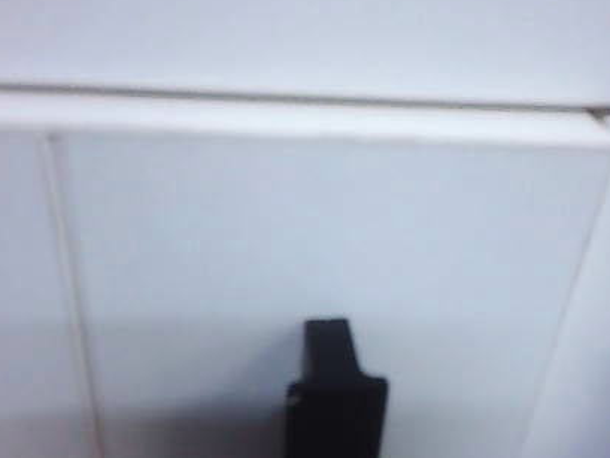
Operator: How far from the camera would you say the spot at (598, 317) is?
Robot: 3.8 inches
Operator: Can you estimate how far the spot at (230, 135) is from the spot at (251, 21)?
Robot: 0.5 inches
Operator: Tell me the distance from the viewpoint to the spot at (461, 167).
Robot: 3.0 inches
